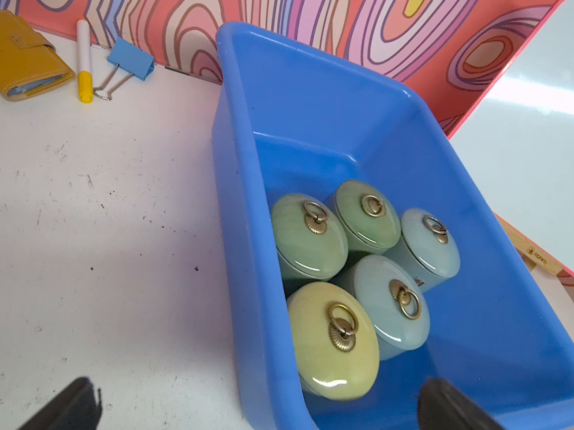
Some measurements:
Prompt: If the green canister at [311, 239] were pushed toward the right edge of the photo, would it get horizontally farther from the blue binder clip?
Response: yes

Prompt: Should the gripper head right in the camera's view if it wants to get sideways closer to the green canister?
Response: yes

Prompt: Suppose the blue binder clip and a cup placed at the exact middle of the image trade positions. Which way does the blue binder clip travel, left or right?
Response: right

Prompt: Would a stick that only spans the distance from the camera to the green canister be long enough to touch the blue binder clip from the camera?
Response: no

